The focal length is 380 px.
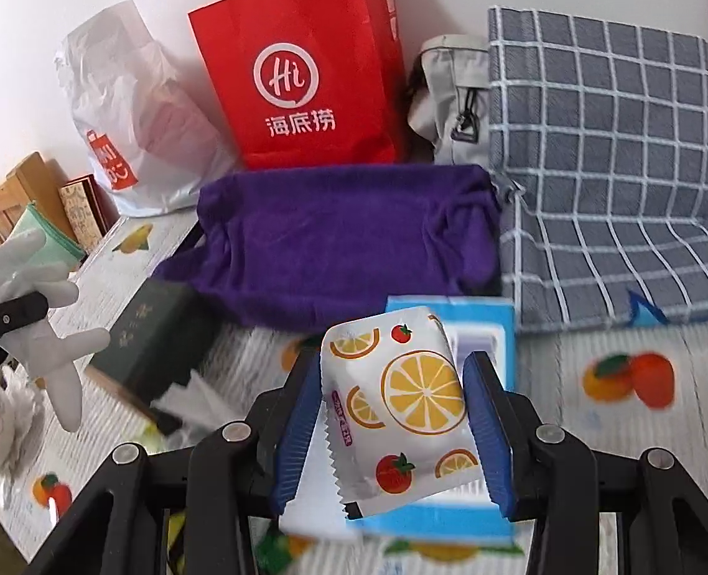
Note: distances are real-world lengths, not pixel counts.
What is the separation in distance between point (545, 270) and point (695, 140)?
235 mm

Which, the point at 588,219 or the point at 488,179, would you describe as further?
the point at 488,179

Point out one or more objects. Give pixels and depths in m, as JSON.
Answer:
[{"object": "checked cushion", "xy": [604, 163], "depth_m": 0.299}, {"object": "dark green box", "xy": [156, 337], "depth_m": 0.290}, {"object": "blue tissue pack", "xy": [479, 331], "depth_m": 0.232}, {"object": "folded purple towel", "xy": [343, 238], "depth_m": 0.408}]

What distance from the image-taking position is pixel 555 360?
26.2 centimetres

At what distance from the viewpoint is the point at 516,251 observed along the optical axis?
0.295m

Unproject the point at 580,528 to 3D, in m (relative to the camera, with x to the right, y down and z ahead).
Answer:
(0.036, 0.041, 0.046)

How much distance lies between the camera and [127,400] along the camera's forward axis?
259mm

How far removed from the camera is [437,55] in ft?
1.170

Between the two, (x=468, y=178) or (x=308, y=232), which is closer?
(x=468, y=178)

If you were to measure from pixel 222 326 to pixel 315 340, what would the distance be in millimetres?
103

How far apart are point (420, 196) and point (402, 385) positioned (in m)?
0.340

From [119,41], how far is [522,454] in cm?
53.6

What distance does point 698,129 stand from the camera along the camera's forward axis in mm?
249

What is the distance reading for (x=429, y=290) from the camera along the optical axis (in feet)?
1.071

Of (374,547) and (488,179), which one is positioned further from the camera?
(488,179)

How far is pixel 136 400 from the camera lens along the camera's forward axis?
264 millimetres

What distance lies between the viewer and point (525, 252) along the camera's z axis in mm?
293

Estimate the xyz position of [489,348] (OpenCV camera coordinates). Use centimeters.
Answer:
(8.2, 3.8, 22.3)
